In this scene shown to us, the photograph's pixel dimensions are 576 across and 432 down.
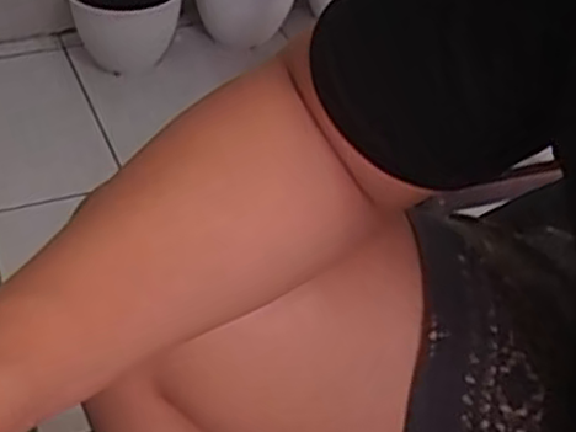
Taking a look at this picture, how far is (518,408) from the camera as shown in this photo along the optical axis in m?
0.47

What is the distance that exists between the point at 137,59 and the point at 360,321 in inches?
41.99

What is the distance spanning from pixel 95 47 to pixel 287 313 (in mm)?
1044

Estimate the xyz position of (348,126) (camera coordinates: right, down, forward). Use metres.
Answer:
(0.028, -0.042, 0.403)

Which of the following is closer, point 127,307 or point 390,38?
point 127,307

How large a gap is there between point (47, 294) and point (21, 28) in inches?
49.24

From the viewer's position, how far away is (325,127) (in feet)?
1.28

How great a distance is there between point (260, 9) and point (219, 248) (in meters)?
1.16

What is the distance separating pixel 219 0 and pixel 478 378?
1105mm

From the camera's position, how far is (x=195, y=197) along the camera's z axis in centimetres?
36.3

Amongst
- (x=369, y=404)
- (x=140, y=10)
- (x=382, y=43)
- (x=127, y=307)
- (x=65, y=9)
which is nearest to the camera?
(x=127, y=307)

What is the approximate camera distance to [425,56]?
0.40m

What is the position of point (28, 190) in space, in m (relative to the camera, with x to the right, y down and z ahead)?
(-0.378, -0.039, 1.184)

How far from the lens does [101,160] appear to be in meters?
1.23

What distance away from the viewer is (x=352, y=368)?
45.7 cm

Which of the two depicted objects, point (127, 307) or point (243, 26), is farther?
point (243, 26)

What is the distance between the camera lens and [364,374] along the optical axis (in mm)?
458

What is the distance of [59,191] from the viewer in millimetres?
1206

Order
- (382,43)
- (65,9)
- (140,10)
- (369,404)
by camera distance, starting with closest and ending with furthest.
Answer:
(382,43), (369,404), (140,10), (65,9)

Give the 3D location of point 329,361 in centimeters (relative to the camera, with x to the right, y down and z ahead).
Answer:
(2.2, 7.8, 45.4)

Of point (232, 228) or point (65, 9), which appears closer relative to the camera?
point (232, 228)

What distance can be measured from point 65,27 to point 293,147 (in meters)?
1.26

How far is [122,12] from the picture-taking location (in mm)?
1310
